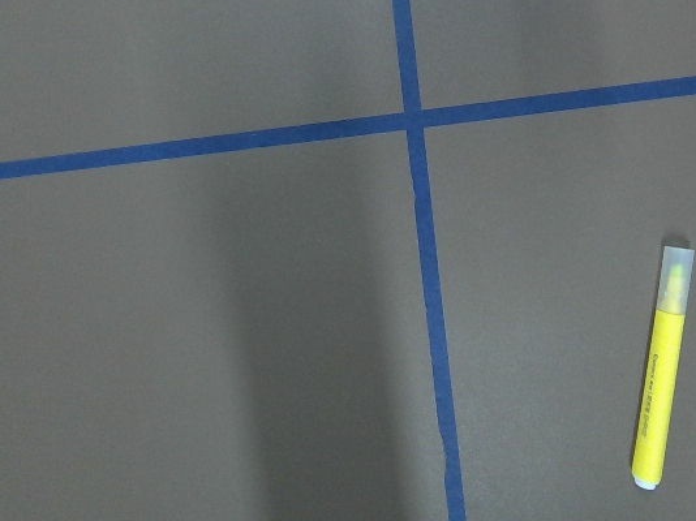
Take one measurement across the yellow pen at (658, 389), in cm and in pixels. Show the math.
Real size ≈ 13.6 cm
Opposite edges: (644, 487), (679, 247)
Apparent size = sqrt((679 - 644)^2 + (487 - 247)^2) = 243 px
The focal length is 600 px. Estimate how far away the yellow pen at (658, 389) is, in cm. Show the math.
Depth = focal length * real size / apparent size = 600 * 13.6 / 243 = 33.6 cm
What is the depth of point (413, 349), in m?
0.35
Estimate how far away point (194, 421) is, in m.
0.36
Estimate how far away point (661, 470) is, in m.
0.34
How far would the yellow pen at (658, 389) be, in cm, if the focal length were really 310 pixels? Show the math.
Depth = focal length * real size / apparent size = 310 * 13.6 / 243 = 17.3 cm
